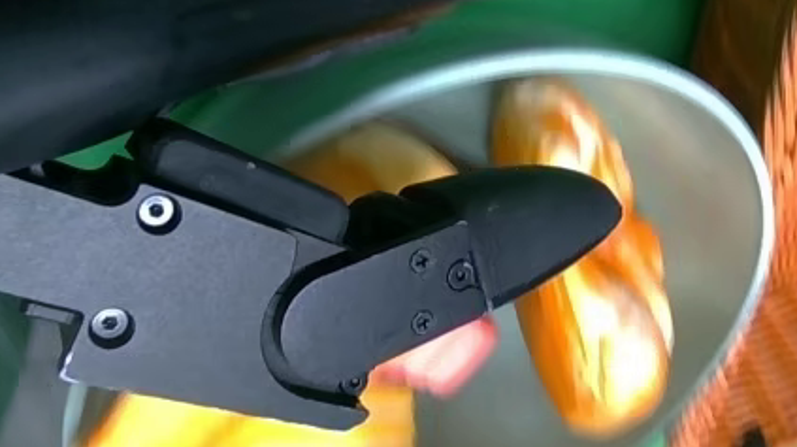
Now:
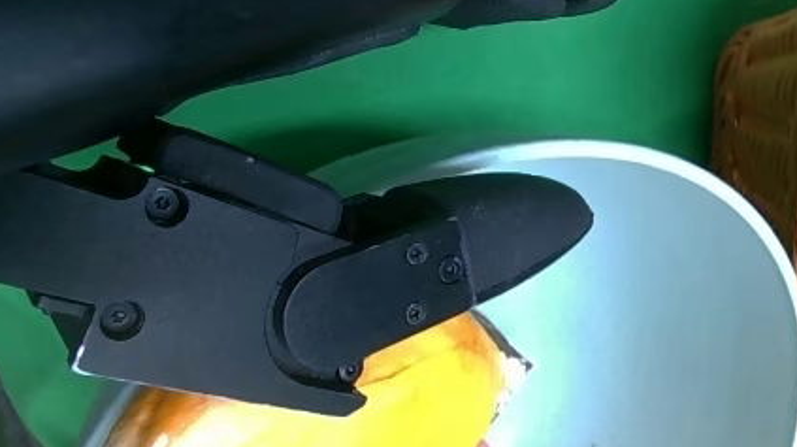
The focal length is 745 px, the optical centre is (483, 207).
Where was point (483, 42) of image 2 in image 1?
out of view
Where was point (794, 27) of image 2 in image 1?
out of view
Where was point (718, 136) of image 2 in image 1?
out of view
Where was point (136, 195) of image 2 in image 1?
on the gripper
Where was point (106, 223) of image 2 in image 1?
on the gripper
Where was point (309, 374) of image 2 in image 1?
on the gripper
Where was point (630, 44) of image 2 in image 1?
out of view
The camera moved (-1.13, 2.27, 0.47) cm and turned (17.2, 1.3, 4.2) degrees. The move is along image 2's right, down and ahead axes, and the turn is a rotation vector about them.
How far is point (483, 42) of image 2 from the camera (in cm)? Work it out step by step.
In image 1: out of view, so can't triangulate
Depth by eye ≈ 21.4 cm
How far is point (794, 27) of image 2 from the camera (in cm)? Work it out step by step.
In image 1: out of view, so can't triangulate
Depth by eye ≈ 21.3 cm
